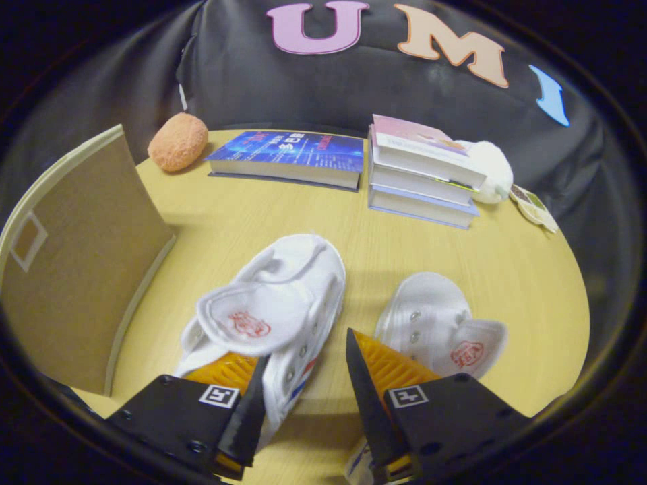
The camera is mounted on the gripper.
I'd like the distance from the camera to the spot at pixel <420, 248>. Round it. 0.25 m
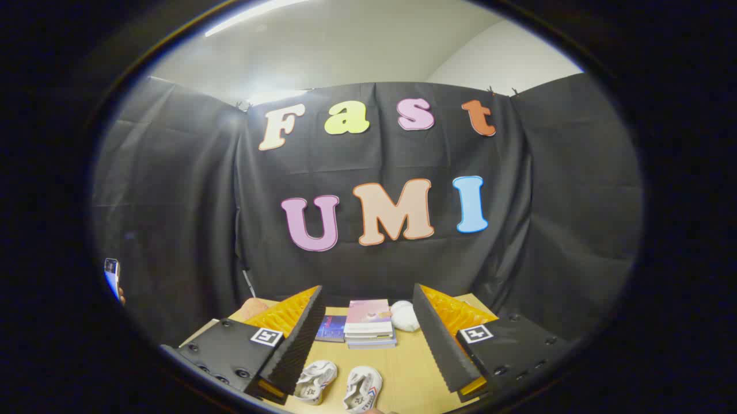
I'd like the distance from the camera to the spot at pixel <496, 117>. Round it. 0.84 m
